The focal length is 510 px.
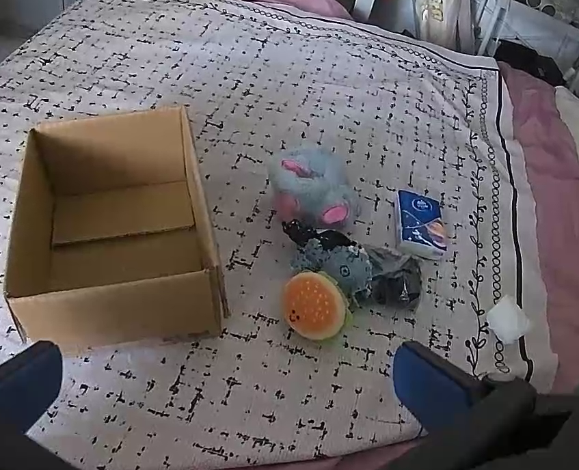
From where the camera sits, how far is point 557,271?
546 mm

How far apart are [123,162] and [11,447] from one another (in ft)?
1.532

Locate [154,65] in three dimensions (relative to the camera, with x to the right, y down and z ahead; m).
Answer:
(-0.196, -0.252, 0.708)

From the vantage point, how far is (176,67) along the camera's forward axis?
0.713 m

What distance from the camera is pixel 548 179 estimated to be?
26.26 inches

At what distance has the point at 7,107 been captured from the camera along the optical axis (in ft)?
1.947

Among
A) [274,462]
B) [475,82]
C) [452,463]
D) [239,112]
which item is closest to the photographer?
[452,463]

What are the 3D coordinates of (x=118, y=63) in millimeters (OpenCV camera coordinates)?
(-252, -258, 700)

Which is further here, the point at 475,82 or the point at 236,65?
the point at 475,82

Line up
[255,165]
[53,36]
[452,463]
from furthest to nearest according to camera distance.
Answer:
[53,36] > [255,165] > [452,463]

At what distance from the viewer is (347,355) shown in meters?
0.434

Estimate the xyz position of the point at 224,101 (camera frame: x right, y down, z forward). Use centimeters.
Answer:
(-8.6, -18.0, 66.7)

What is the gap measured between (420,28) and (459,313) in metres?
0.954

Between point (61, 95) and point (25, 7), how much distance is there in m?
1.268

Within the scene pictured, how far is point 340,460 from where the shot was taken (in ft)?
1.201

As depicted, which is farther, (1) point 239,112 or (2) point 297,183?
(1) point 239,112

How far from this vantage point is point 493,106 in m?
0.794

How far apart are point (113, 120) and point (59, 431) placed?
0.291 metres

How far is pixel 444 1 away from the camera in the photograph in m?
1.132

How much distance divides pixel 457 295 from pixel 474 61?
552 millimetres

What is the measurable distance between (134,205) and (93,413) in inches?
8.87

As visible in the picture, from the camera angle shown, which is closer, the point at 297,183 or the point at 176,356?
the point at 176,356

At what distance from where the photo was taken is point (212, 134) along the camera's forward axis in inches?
24.05
